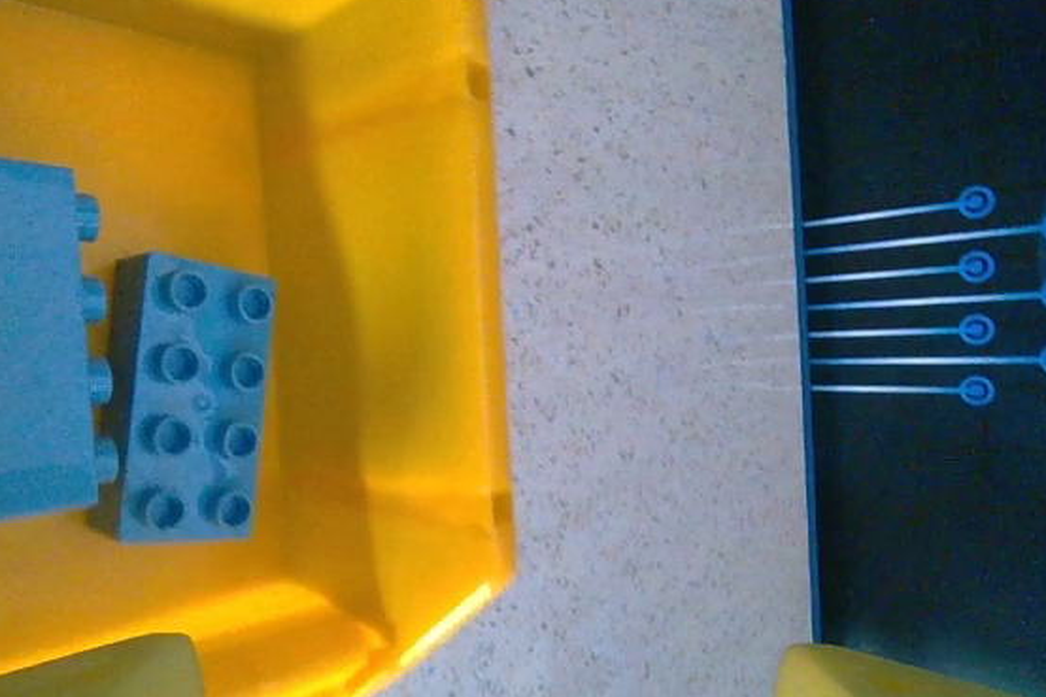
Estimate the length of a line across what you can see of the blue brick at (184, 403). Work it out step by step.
Physical size ≈ 6.2 cm
Endpoints: (172, 541), (197, 263)
Size in pixels = √((197 − 172)² + (541 − 263)²) = 279 px
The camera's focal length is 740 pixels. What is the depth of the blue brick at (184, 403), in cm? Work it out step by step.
Distance = focal length × physical size / size in pixels = 740 × 6.2 / 279 = 16.4 cm
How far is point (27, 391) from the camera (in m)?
0.131
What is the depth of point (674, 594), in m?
0.368
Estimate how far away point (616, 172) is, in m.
0.318
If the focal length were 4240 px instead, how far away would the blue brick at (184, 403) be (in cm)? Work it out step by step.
Distance = focal length × physical size / size in pixels = 4240 × 6.2 / 279 = 94.2 cm
